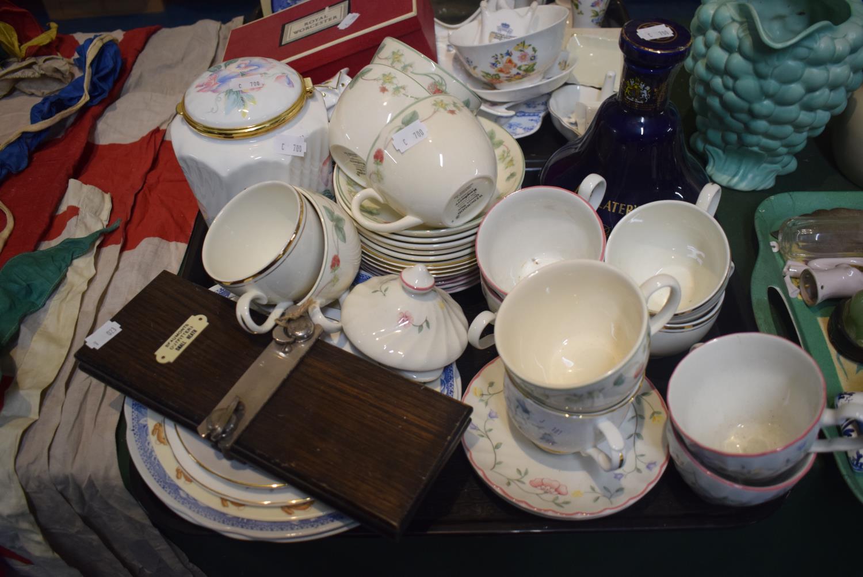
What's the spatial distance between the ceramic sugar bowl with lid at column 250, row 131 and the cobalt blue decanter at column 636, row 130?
323 mm
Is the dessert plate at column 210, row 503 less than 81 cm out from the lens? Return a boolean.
True
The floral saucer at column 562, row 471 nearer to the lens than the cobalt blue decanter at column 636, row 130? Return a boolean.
True
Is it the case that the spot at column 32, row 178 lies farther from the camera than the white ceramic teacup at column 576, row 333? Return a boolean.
True
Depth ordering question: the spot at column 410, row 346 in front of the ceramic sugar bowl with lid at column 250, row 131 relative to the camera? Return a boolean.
True
